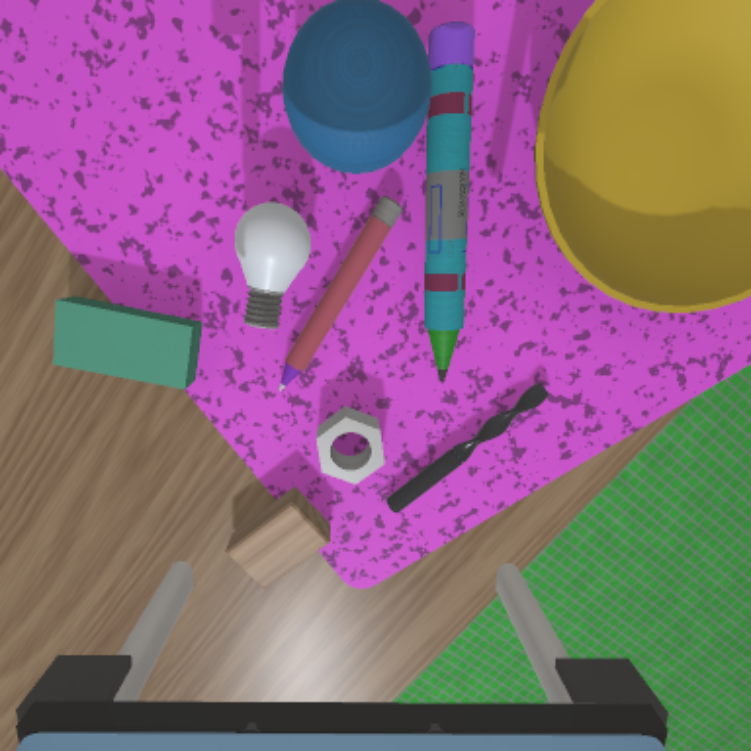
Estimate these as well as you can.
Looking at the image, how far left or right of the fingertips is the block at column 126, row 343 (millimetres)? Looks like 102 millimetres to the left.
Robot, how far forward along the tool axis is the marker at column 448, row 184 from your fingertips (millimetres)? 78 millimetres or so.
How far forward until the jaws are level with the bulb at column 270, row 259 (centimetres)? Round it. It's 7 centimetres.
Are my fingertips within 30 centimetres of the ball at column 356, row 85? Yes.
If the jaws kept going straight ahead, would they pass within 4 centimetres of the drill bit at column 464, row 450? No.
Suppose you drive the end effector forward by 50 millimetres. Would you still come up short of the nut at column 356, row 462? Yes.
